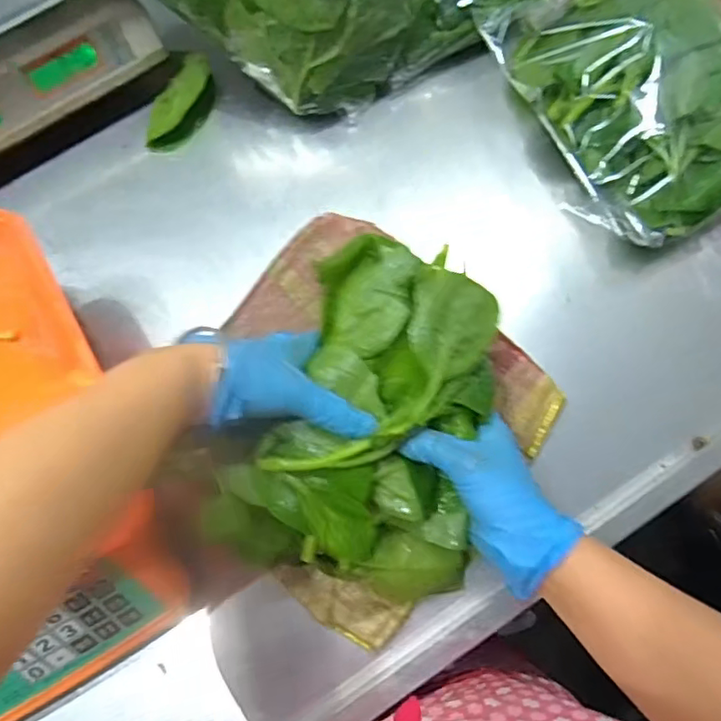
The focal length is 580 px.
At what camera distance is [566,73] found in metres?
0.507

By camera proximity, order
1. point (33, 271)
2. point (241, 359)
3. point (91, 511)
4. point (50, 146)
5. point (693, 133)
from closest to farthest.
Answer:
point (91, 511) → point (241, 359) → point (33, 271) → point (693, 133) → point (50, 146)

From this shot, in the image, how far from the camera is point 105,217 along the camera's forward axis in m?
0.530

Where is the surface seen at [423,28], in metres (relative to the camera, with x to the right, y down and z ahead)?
(0.059, -0.301, 0.543)

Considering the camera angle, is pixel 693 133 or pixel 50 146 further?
pixel 50 146

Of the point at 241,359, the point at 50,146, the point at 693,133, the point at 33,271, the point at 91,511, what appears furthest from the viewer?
the point at 50,146

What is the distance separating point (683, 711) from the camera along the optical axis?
296 millimetres

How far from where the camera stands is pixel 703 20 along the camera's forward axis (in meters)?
0.477

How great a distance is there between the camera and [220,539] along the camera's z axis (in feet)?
1.179

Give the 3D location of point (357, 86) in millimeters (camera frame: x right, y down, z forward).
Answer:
(-2, -248, 542)

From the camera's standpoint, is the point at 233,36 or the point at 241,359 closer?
the point at 241,359

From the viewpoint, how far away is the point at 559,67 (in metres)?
0.511

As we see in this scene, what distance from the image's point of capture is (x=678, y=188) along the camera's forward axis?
1.555 ft

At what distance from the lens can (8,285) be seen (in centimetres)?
38.9

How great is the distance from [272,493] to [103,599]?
13.5cm

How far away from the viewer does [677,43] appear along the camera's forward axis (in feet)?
1.563

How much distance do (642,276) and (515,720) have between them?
1.285 feet

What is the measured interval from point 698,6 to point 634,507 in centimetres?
41.5

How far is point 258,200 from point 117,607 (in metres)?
0.351

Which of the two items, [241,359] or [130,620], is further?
[130,620]

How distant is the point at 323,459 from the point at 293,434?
25 mm

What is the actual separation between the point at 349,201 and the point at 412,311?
19.4cm

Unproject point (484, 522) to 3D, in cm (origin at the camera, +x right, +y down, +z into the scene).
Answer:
(7.7, 10.0, 35.4)
